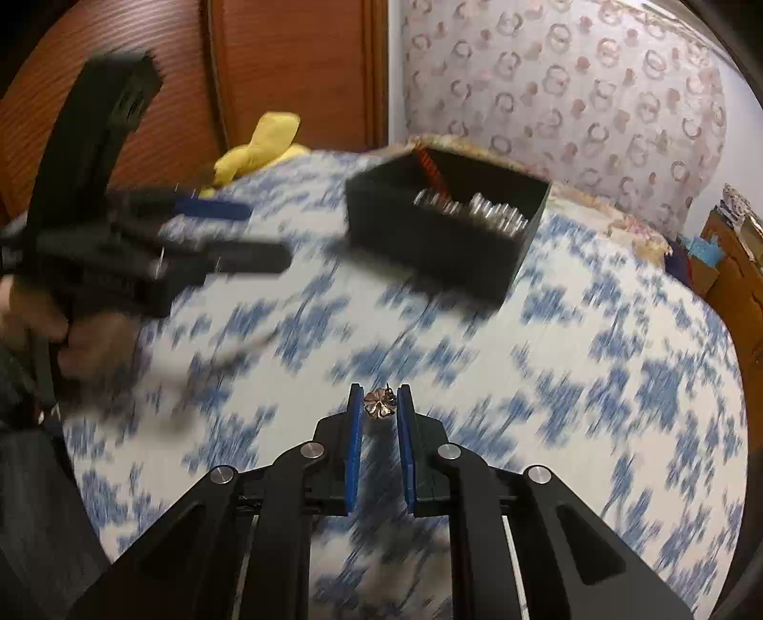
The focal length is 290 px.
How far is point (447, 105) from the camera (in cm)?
165.0
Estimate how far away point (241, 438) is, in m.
0.131
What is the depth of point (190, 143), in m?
0.609
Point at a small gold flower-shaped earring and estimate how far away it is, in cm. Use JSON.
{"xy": [379, 404], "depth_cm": 13.3}
